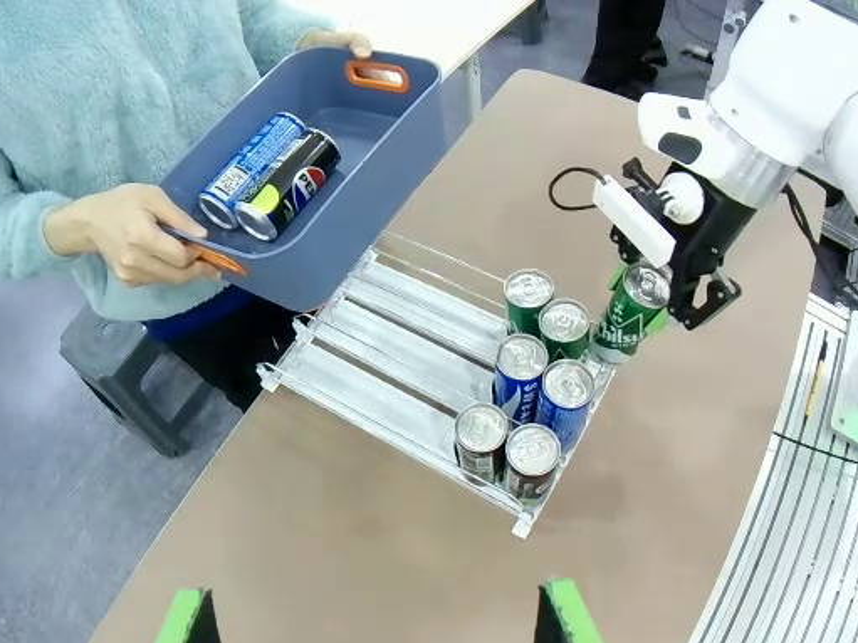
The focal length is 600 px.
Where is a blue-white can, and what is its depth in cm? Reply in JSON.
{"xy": [568, 390], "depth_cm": 55.3}
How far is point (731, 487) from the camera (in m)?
0.622
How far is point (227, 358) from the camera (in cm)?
95.2
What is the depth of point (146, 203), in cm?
49.7
